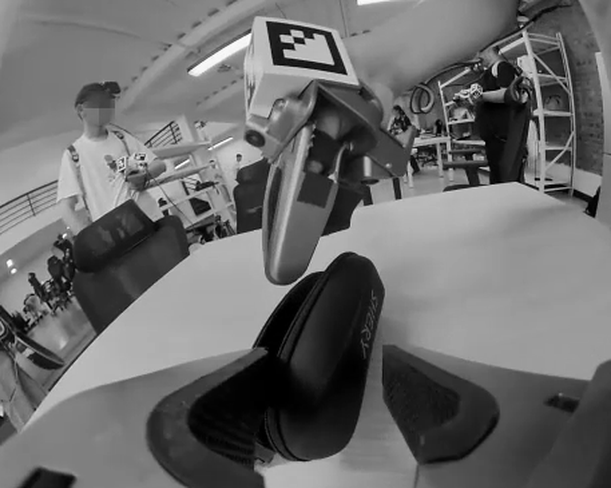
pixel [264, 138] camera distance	14.4 cm
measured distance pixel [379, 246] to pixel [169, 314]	40.2 cm
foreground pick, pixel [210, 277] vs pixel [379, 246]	pixel [379, 246]
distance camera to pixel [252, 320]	26.3 cm
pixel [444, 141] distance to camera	270.2 cm
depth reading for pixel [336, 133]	13.7 cm
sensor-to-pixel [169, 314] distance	33.6 cm
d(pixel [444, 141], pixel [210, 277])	380.9 cm
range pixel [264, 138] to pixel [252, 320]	22.3 cm
